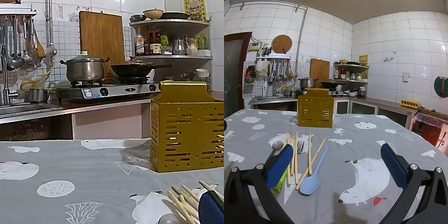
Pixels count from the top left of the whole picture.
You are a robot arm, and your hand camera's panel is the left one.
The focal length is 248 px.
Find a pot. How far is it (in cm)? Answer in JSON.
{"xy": [85, 69], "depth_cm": 152.7}
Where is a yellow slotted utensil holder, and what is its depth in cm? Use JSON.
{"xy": [190, 135], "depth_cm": 43.6}
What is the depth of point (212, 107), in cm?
42.5
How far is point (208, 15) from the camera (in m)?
1.995
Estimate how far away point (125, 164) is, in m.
0.487
